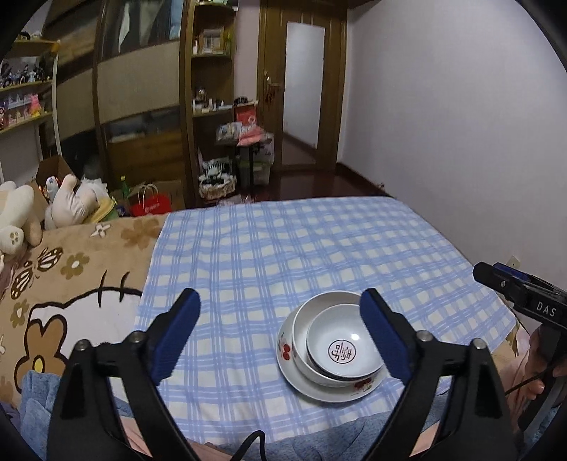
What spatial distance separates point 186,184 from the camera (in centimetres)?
147.4

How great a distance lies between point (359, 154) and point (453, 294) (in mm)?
1937

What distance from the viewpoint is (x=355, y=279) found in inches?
17.13

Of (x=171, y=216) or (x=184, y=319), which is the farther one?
(x=171, y=216)

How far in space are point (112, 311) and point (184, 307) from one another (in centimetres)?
42.0

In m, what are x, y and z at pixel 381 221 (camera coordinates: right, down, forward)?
(0.311, -0.031, 0.627)

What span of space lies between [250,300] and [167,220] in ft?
1.319

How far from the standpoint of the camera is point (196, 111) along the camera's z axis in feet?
4.055

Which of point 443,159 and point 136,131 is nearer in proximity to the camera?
point 443,159

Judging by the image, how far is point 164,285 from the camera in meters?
0.411

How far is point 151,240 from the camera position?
1.720 ft

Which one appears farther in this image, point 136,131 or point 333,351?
point 136,131

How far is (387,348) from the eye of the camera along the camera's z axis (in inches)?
2.90

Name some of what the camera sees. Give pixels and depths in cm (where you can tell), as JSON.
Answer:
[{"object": "brown flowered blanket", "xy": [71, 269]}, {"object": "white plate", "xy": [286, 349], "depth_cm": 29.4}, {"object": "door", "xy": [304, 82], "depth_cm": 183.4}, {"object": "white wall", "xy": [460, 123]}, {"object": "small white bowl", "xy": [344, 349], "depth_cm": 27.5}, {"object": "larger white bowl", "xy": [319, 305]}]

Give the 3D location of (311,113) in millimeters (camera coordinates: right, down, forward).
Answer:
(321, -1232, 2050)

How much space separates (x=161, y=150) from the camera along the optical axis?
1337mm

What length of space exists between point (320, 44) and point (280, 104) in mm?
826

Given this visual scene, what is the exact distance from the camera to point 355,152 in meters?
2.091
